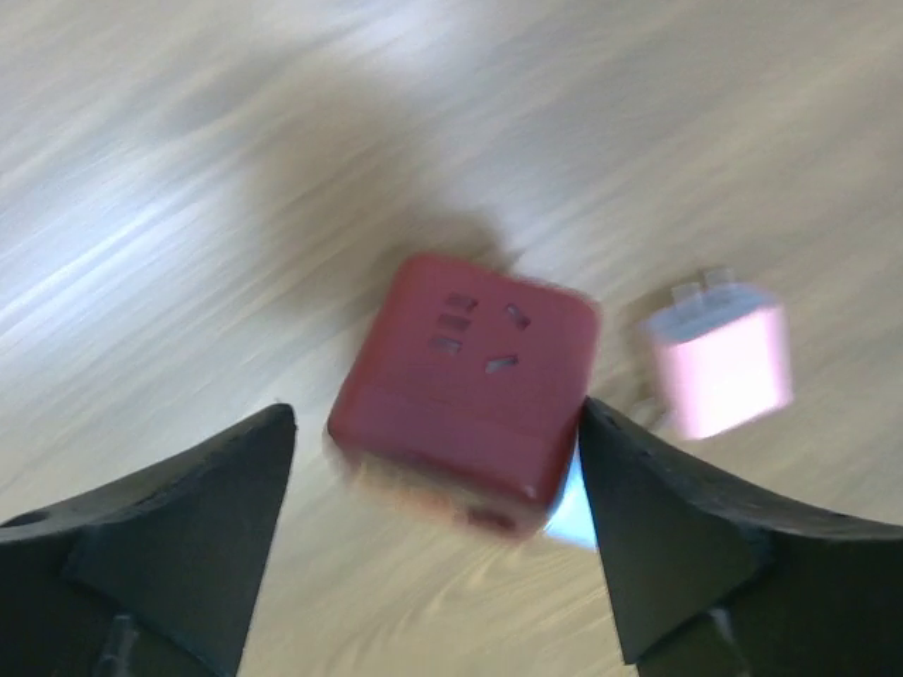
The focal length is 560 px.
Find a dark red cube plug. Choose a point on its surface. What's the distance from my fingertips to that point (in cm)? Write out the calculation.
Where the fingertips would meet: pixel (434, 414), depth ≈ 14.9 cm
Dark red cube plug: pixel (462, 395), depth ≈ 13.3 cm
Forward = object depth - fingertip depth = 13.3 - 14.9 = -1.6 cm
Right of the fingertips ≈ 0.7 cm
Down from the fingertips ≈ -0.7 cm
Total distance = √(forward² + right² + down²) = √((-1.6)² + 0.7² + (-0.7)²) = 1.9 cm
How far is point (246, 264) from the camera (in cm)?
17.6
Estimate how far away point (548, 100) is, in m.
0.176
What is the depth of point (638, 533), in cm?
10.1
